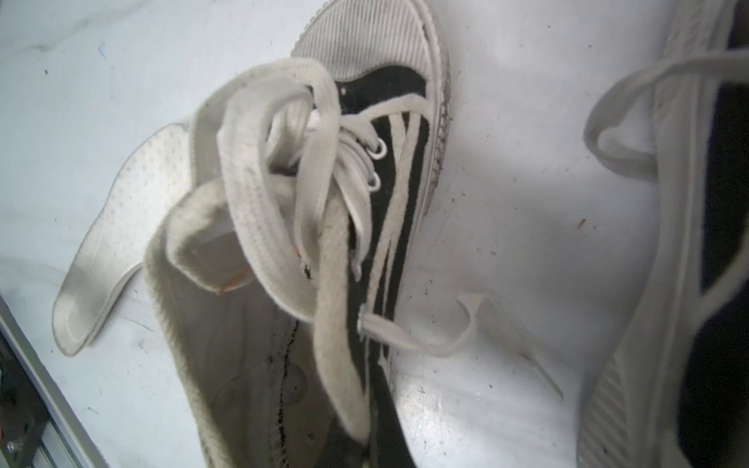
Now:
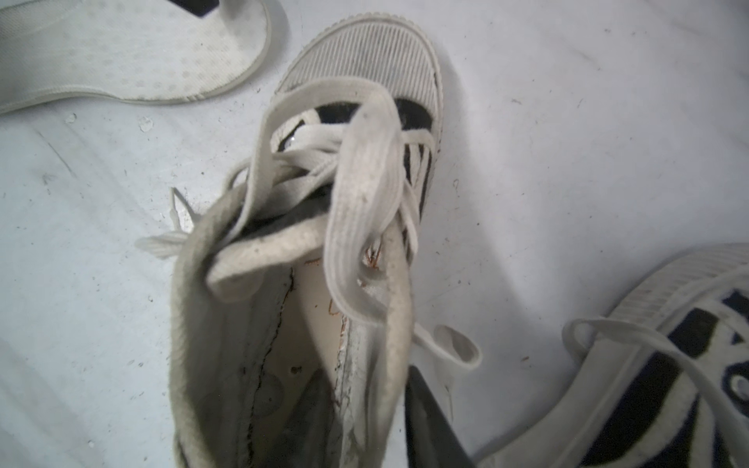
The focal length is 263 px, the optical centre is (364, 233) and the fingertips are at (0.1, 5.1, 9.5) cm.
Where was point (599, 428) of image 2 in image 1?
[700, 233]
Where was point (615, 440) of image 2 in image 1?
[724, 230]
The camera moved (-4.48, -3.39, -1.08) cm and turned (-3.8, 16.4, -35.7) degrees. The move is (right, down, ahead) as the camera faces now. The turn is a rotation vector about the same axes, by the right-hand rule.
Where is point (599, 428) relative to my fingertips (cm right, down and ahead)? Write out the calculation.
Match in image 1: (700, 233)
Lens distortion: small
Without the rotation = (700, 233) rotated by (3.8, -16.4, 35.7) degrees = (512, 348)
Disparity in x = 512 - 599 = -87 px
Pixels from centre = 512 - 364 = 148 px
Depth = (focal length * move right - pixels from centre * move ahead) / disparity = (263 * (-4.48) - 148 * (-1.08)) / (-87) = (-1178.24 - (-159.84)) / (-87) = -1018.4 / (-87) = 11.7 cm
Right of the camera ~ 10.5 cm
Down from the camera ~ 8.1 cm
From the fingertips = (right, down, depth) - fingertips = (10.5, 8.1, 11.7) - (0.1, 5.1, 9.5) = (10.4, 3.0, 2.2) cm
Between the fingers? no
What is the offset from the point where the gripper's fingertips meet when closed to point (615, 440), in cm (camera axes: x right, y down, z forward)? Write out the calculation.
Match in image 1: (724, 230)
Lens distortion: small
Without the rotation = (724, 230) rotated by (3.8, -16.4, 35.7) degrees = (524, 354)
Disparity in x = 524 - 615 = -91 px
Pixels from centre = 524 - 364 = 160 px
Depth = (focal length * move right - pixels from centre * move ahead) / disparity = (263 * (-4.48) - 160 * (-1.08)) / (-91) = (-1178.24 - (-172.8)) / (-91) = -1005.44 / (-91) = 11.0 cm
Right of the camera ~ 10.5 cm
Down from the camera ~ 8.1 cm
From the fingertips = (right, down, depth) - fingertips = (10.5, 8.1, 11.0) - (0.1, 5.1, 9.5) = (10.4, 3.0, 1.5) cm
Between the fingers? no
